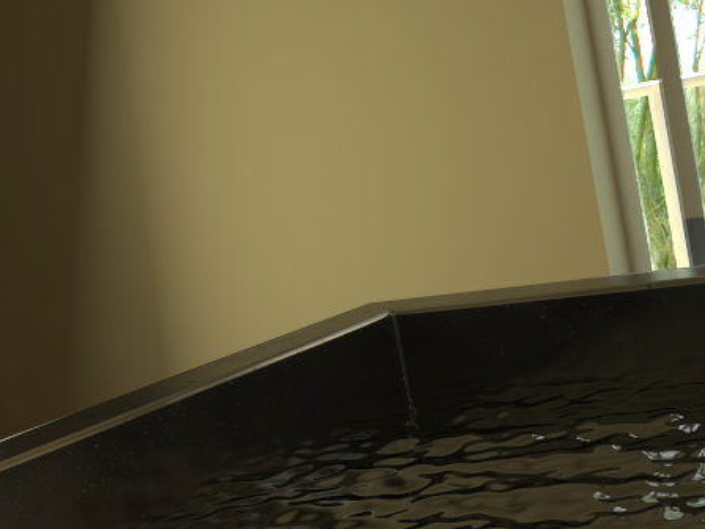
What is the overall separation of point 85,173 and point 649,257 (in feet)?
6.85

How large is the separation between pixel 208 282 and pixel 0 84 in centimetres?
115

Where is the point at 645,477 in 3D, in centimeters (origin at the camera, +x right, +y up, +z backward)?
(26, -19, -121)

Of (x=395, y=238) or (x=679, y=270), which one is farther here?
(x=395, y=238)

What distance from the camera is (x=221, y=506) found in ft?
4.63

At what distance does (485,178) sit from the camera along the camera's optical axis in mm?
4188

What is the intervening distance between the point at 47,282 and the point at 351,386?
3.73m

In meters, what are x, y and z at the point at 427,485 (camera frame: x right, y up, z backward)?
(0.07, -0.21, -1.34)

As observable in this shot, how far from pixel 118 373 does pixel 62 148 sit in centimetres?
85

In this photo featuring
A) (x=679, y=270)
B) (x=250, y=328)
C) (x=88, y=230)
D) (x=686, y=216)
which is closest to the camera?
(x=679, y=270)

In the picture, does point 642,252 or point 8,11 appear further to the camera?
point 8,11

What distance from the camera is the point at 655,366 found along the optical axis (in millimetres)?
1614

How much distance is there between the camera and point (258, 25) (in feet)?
14.9

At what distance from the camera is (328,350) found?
1674 mm

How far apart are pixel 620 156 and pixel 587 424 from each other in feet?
9.06

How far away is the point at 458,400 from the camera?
1.72 m

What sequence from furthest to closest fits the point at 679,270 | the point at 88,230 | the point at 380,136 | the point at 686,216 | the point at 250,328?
the point at 88,230
the point at 250,328
the point at 380,136
the point at 686,216
the point at 679,270

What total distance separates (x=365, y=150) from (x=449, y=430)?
2.89 m

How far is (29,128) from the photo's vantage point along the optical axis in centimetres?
517

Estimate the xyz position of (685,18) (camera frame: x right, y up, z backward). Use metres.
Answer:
(0.95, 0.70, -3.95)

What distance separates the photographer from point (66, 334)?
5248mm

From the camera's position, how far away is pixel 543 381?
1696 mm

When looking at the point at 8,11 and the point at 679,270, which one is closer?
the point at 679,270
